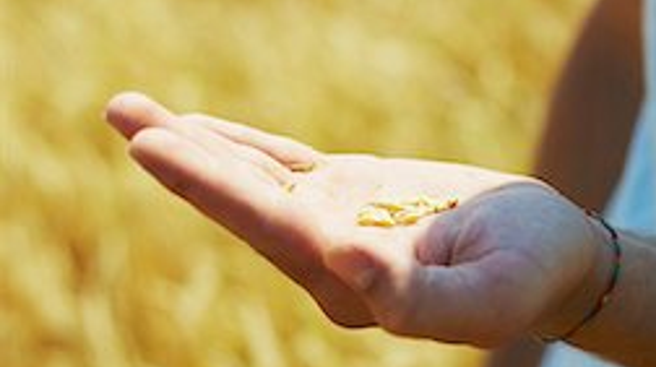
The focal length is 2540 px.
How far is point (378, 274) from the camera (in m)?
0.87
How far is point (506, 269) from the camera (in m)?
0.88
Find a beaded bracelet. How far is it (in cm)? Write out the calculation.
Position in the image: (605, 292)
Edges: (566, 342), (615, 230)
Span in pixels = sqrt((615 - 566)**2 + (342 - 230)**2) = 122 px
True span ~ 4.6 cm
Depth = focal length * true span / span in pixels = 2540 * 4.6 / 122 = 95.8 cm
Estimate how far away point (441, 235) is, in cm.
92.0
